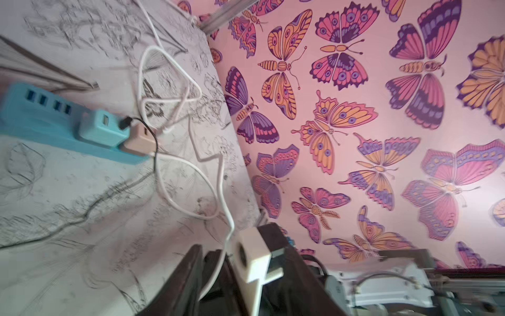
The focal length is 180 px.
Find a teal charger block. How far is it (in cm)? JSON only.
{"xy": [99, 129], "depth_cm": 20.6}
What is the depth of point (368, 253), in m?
0.64
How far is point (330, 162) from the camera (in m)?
0.63
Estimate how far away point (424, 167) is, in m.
0.55
